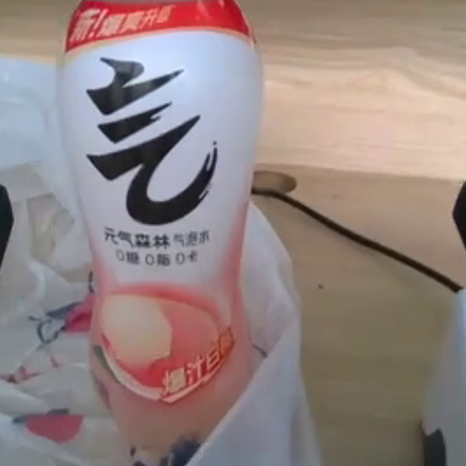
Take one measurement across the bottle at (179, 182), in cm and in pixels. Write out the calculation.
Physical size: about 5.6 cm
Edges: (76, 182), (249, 182)
Size in the image = 249 - 76 = 173 px
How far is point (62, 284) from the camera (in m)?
0.334
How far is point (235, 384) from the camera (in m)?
0.228
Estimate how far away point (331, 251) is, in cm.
39.3
